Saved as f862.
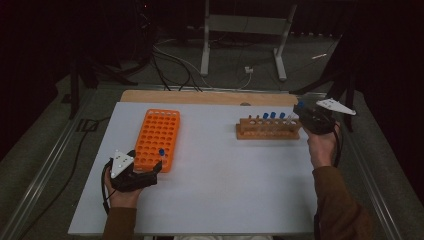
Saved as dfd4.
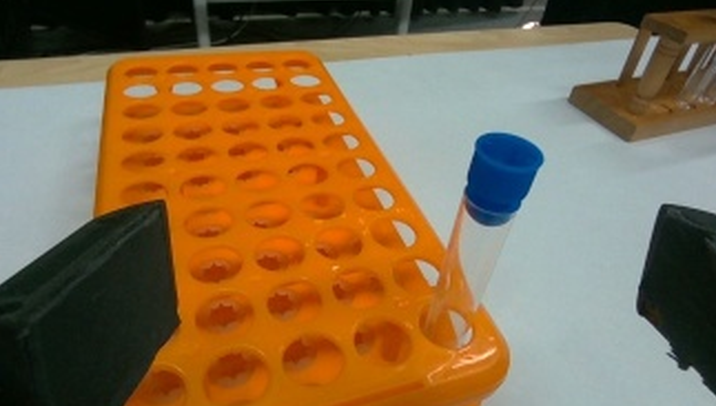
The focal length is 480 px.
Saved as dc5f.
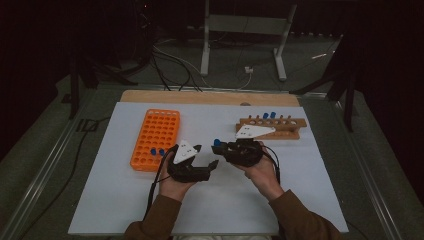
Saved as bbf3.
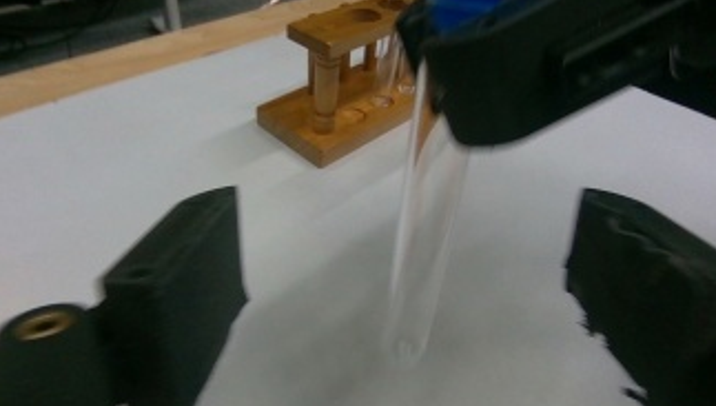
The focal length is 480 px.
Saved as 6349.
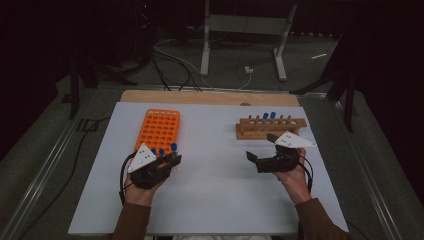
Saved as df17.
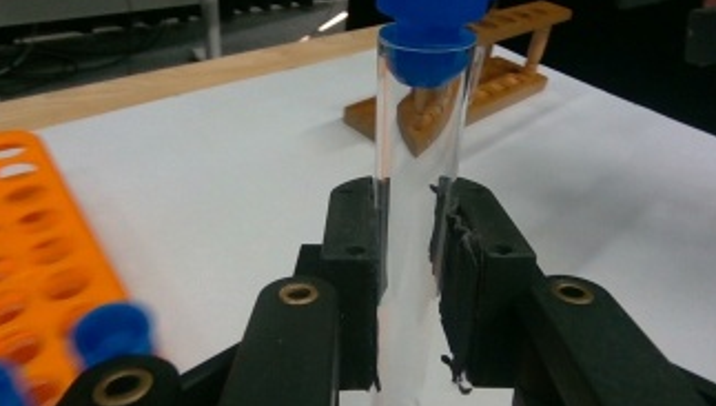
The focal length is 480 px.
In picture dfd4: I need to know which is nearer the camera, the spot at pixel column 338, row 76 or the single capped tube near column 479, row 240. The single capped tube near column 479, row 240.
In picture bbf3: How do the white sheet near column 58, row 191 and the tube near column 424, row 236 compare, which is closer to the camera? The tube.
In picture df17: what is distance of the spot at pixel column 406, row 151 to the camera Around 7.5 cm.
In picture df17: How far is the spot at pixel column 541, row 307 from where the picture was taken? Around 6.8 cm.
